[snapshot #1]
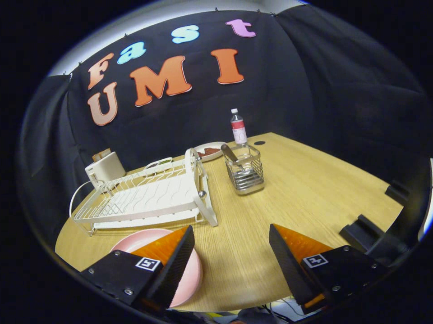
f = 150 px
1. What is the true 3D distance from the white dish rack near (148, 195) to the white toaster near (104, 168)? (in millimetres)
345
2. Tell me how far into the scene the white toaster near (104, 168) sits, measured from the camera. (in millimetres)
531
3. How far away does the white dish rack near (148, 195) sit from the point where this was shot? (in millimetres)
399
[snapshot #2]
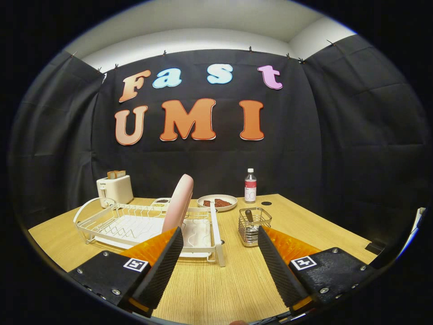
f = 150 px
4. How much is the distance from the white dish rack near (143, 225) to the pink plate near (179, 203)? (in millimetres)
262
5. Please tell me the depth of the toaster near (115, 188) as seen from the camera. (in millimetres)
550
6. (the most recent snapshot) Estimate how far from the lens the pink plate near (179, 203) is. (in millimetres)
283
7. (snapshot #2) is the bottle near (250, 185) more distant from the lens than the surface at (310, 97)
Nope
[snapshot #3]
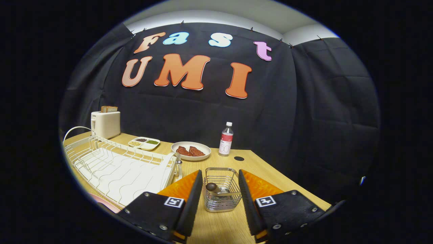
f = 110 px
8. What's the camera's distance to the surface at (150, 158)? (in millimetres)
339
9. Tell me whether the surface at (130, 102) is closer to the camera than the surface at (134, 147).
Nope
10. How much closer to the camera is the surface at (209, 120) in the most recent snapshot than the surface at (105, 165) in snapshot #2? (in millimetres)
158
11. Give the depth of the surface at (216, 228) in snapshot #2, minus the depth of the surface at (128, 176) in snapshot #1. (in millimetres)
-175
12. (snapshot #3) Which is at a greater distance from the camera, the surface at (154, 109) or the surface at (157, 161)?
surface at (154, 109)
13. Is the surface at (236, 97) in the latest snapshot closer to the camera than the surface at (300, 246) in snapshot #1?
Nope
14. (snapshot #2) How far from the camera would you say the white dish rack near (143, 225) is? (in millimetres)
412
